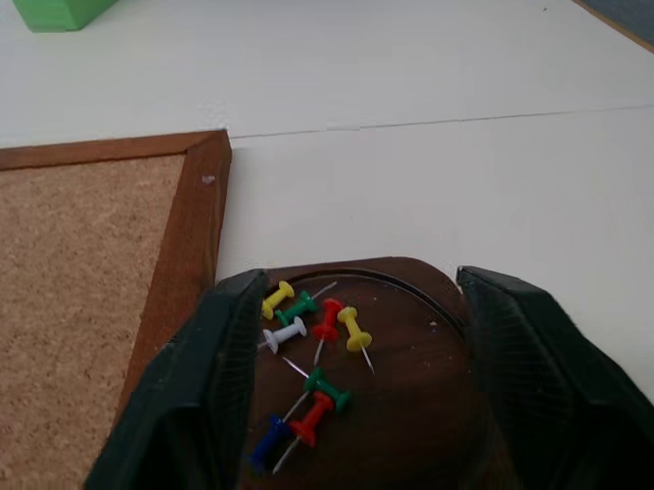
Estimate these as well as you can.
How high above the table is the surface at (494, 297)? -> 2.1 inches.
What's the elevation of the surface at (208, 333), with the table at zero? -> 2.4 inches.
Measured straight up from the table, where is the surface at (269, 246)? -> 0.0 inches.
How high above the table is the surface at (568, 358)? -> 2.5 inches.
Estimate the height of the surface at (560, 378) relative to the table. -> 2.5 inches.
